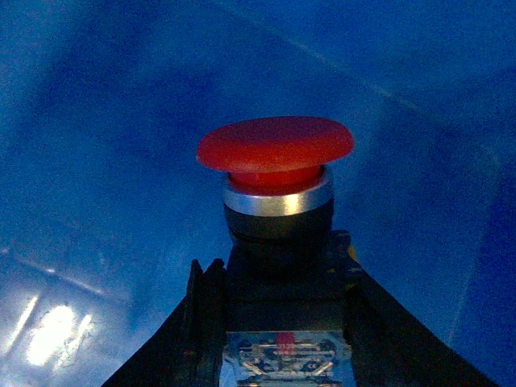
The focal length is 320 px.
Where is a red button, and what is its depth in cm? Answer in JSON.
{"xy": [275, 151], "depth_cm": 6.9}
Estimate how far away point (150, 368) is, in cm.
6.1
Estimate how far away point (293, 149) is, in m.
0.070
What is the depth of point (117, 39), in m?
0.169
